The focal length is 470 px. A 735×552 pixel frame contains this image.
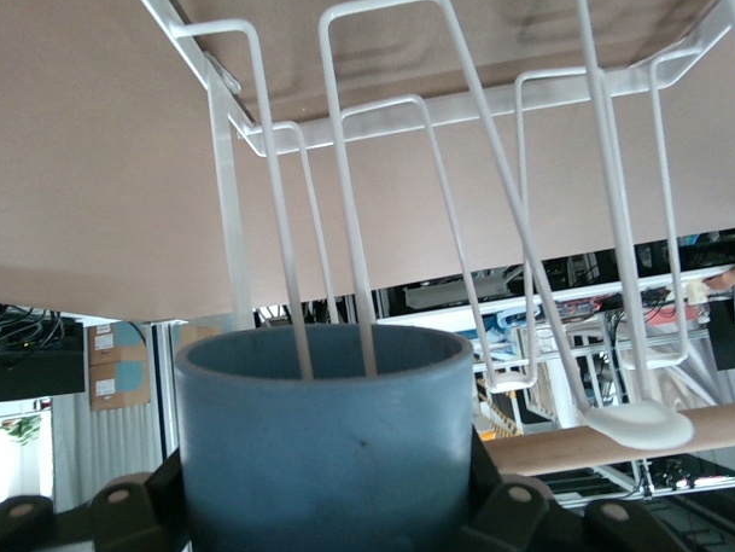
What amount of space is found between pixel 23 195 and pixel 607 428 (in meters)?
0.337

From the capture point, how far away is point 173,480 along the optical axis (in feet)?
0.385

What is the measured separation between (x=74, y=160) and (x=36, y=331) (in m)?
0.549

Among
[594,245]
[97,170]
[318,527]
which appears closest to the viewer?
[318,527]

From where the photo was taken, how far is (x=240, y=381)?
9.1cm

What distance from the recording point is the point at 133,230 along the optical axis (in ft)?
1.239

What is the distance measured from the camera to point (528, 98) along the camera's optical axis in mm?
252

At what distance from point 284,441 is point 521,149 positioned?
232 mm

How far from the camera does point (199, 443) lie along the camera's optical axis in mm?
97

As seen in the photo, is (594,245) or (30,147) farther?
(594,245)

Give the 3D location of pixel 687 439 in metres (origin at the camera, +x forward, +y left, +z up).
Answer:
(0.119, -0.082, -0.042)

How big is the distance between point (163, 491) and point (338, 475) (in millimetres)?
54

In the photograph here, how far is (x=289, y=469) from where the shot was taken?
0.088 metres

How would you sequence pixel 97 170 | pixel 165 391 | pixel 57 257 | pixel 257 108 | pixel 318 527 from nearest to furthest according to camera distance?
pixel 318 527 < pixel 257 108 < pixel 97 170 < pixel 57 257 < pixel 165 391

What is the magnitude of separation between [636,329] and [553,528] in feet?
0.219

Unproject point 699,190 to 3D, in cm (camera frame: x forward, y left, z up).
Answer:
(51.5, -36.8, 9.5)

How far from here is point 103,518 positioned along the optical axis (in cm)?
10.0

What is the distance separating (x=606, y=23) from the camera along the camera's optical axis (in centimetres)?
20.9

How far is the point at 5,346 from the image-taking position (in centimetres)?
64.5

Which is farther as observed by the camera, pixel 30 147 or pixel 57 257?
pixel 57 257

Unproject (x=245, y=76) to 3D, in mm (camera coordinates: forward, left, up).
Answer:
(207, 54, 89)

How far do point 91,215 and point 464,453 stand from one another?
330mm

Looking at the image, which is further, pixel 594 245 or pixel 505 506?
pixel 594 245
